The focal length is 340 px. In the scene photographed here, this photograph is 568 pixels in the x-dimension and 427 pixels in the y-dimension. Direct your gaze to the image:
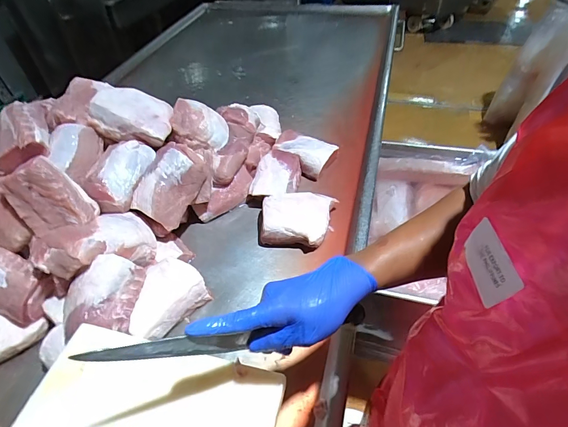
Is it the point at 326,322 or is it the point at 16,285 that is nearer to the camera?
the point at 326,322

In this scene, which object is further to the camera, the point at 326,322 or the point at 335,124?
the point at 335,124

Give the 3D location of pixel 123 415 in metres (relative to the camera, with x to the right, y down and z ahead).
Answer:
(-0.190, 0.240, 0.400)

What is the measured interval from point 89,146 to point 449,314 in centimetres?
75.3

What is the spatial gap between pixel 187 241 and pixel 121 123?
0.295 meters

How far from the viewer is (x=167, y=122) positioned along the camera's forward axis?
0.770 meters

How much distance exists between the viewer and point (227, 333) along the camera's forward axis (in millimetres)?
330

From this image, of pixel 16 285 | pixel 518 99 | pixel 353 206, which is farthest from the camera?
pixel 518 99

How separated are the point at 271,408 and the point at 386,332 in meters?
1.011

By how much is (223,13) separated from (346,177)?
1.180m

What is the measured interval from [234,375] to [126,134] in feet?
1.840

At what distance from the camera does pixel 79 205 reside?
25.00 inches

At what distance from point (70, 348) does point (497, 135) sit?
2.353 metres

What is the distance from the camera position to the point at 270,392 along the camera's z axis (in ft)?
1.319

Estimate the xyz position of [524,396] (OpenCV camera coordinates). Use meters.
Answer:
(0.124, 0.094, 0.174)

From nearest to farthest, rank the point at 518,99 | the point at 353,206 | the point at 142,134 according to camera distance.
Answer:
the point at 142,134
the point at 353,206
the point at 518,99

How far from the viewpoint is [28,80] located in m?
2.017

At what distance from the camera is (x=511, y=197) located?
0.659 feet

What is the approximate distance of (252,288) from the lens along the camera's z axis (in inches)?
27.85

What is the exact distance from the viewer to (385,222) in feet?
3.447

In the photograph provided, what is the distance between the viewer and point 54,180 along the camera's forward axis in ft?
2.019

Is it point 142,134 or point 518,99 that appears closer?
point 142,134

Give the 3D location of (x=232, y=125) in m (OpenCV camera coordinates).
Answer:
(-0.137, -0.231, 0.888)
